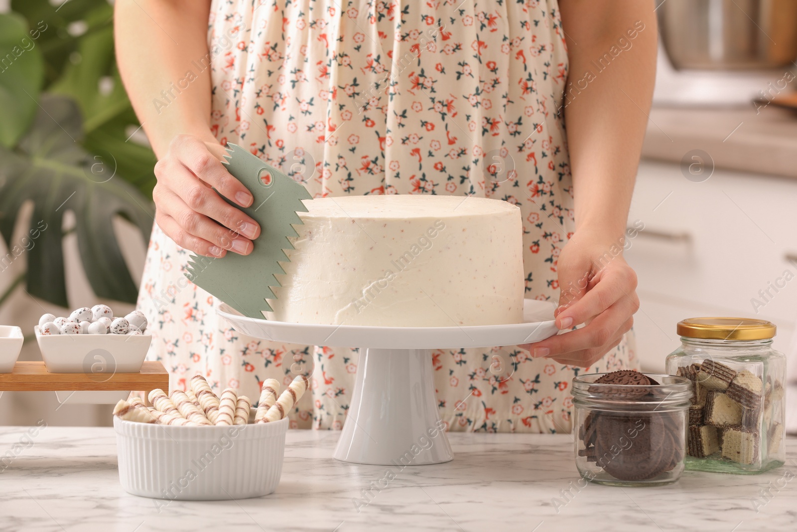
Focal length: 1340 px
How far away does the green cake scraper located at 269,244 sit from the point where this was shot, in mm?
Maybe 1149 millimetres.
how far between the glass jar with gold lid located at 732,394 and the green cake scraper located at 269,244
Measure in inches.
It comes to 16.0 inches.
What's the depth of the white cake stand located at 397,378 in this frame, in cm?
About 117.1 centimetres from the camera.
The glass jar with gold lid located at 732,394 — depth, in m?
The camera is 1.094 metres from the glass jar with gold lid located at 732,394.
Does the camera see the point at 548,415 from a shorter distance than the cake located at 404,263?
no
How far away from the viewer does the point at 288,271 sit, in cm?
Its depth is about 115.3 centimetres.
